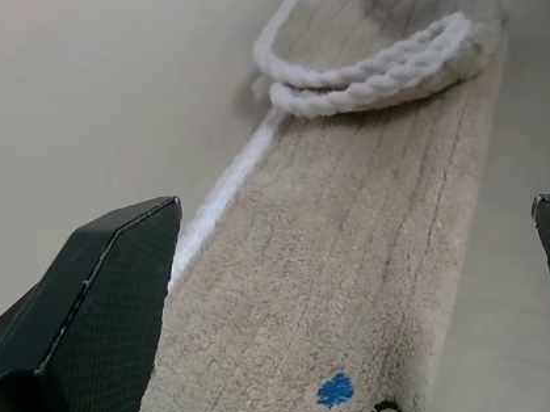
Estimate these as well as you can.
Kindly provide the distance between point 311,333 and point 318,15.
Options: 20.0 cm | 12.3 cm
20.0 cm
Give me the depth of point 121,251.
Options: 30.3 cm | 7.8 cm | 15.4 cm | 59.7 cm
7.8 cm
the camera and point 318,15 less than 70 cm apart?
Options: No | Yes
Yes
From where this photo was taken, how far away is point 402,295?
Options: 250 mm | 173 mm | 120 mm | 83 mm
173 mm
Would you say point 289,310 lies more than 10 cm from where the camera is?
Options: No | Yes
Yes
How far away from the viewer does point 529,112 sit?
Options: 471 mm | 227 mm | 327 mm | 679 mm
227 mm
